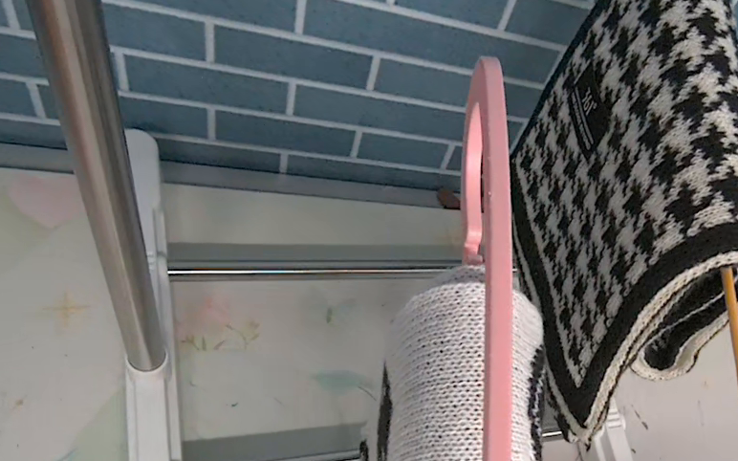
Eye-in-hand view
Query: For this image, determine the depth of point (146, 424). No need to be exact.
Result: About 46 cm.
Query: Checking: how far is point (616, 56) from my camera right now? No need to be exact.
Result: 38 cm or so.
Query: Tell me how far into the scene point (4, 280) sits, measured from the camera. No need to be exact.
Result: It's about 55 cm away.
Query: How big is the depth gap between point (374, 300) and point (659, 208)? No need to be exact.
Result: 28 cm.
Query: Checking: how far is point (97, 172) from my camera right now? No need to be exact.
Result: That's 32 cm.
